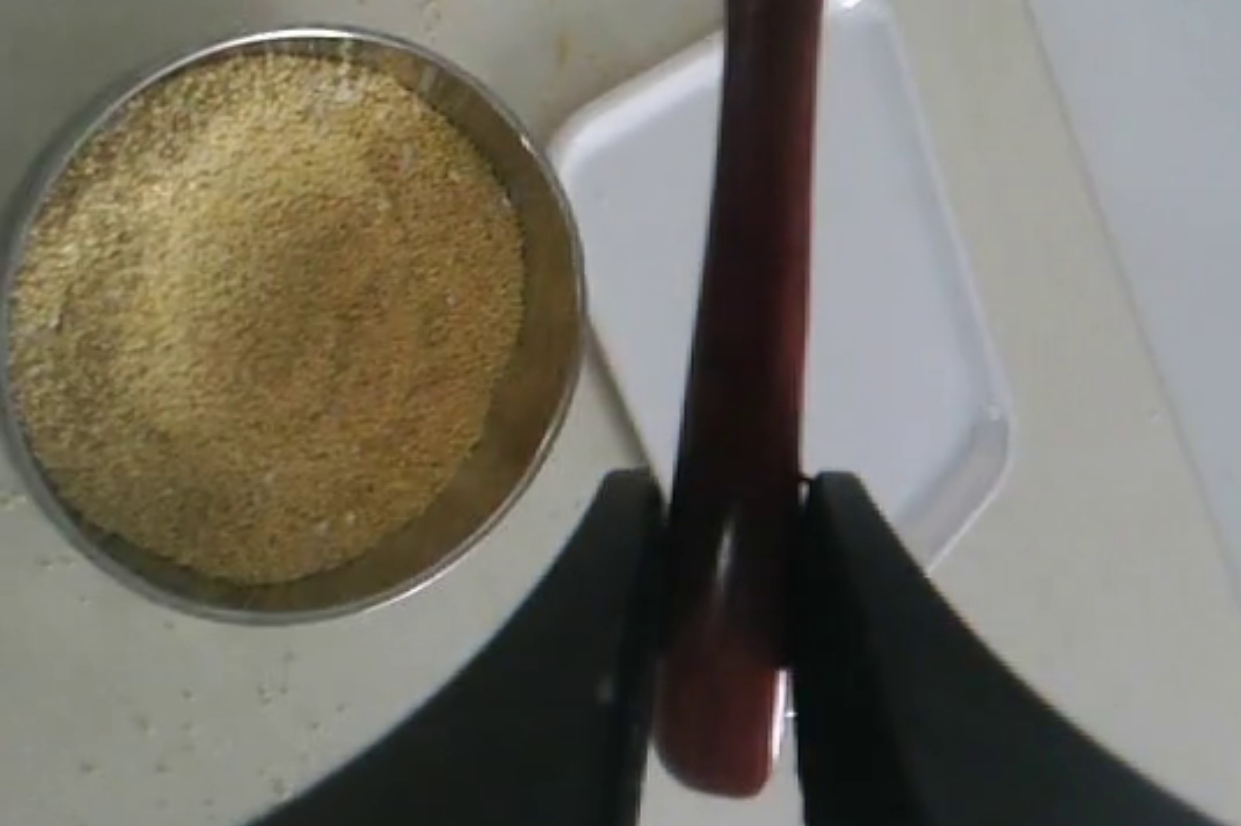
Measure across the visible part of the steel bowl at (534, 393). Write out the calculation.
Physical size ≈ 13.4 cm
Opposite edges: (292, 29), (292, 620)
Apparent size = 620 - 29 = 591 px
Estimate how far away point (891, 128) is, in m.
0.501
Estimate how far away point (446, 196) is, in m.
0.308
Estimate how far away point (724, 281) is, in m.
0.109
